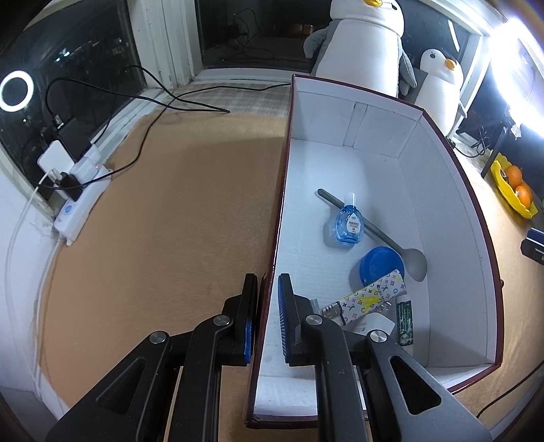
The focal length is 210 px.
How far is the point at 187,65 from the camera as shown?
378mm

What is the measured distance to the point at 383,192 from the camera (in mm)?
245

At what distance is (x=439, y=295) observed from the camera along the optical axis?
15.9 cm

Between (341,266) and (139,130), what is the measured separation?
16.20 inches

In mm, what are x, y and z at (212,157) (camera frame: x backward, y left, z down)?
(-270, 77, -95)

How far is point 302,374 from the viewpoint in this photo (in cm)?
14.6

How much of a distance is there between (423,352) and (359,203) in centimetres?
19.4

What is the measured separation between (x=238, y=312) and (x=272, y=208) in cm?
15.6

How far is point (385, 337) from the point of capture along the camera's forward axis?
0.207ft

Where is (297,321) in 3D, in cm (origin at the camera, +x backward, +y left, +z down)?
(-7.9, -1.2, 3.9)

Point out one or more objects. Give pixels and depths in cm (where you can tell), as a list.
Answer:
- box (456, 211)
- eye-drop bottle (347, 226): 19.8 cm

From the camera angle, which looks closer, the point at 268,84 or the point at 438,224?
the point at 438,224

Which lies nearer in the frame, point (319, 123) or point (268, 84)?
point (319, 123)

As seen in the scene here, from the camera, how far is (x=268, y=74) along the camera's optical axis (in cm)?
40.2

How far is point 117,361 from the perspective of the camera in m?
0.138

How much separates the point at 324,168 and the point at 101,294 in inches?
12.58

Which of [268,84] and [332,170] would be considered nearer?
[332,170]

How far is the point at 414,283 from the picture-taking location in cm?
18.5
